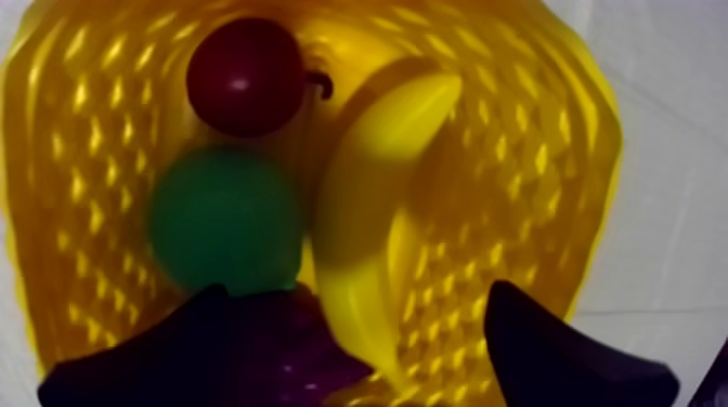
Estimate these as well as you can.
The estimated depth of the yellow basket at [542, 162] from the camera is 154 millimeters.
The 3D distance between the small red fruit at [244, 76] and the yellow basket at [542, 162] comes to 114 millimeters.
Of the small red fruit at [244, 76] and the banana at [374, 206], nearest the camera position is the small red fruit.
From the banana at [374, 206] to the round green fruit at [222, 217] it is 75 millimeters.
The round green fruit at [222, 217] appears at a camera distance of 142 millimeters.
